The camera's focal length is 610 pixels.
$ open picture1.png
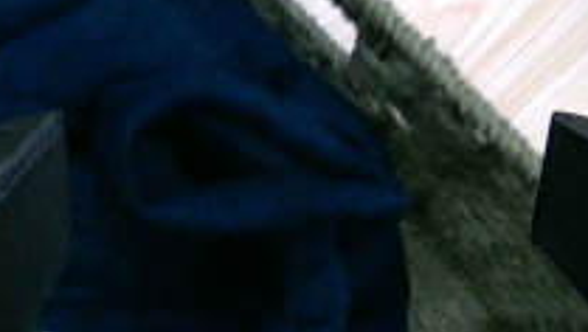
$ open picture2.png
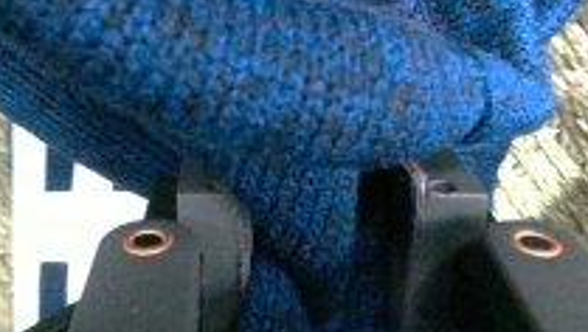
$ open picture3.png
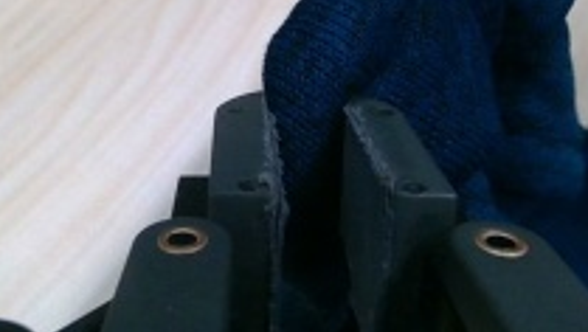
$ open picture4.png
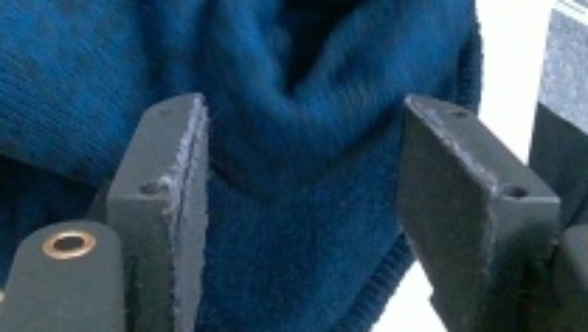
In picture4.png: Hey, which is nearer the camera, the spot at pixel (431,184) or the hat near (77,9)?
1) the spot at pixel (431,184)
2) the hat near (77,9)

1)

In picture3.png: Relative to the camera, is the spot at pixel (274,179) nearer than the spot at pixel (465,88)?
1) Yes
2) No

1)

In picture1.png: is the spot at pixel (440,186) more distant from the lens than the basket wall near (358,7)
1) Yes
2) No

1)

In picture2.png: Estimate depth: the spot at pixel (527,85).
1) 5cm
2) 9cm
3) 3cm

2)

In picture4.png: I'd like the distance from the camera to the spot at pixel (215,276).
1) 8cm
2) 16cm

2)

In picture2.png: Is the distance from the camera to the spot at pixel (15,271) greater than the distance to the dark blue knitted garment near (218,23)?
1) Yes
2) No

1)

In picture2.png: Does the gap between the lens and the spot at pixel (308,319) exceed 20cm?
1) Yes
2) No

2)

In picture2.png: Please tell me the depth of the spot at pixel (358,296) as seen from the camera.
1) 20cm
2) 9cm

2)

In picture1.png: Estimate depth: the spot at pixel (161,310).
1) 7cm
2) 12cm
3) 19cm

3)

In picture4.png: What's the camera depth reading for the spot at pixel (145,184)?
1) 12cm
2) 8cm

2)

